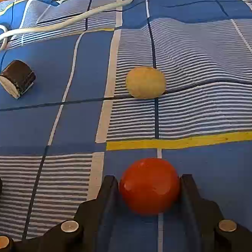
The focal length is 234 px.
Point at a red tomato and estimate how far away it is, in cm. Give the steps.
Position in the image: (150, 184)
Endpoints: (128, 207), (172, 165)
Size in pixels = √((172 − 128)² + (207 − 165)²) = 61 px
True size ≈ 2.9 cm
Depth = focal length × true size ÷ size in pixels = 234 × 2.9 ÷ 61 = 11.1 cm
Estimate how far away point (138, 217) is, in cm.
11.4
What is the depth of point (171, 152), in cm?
14.0
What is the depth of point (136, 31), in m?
0.236
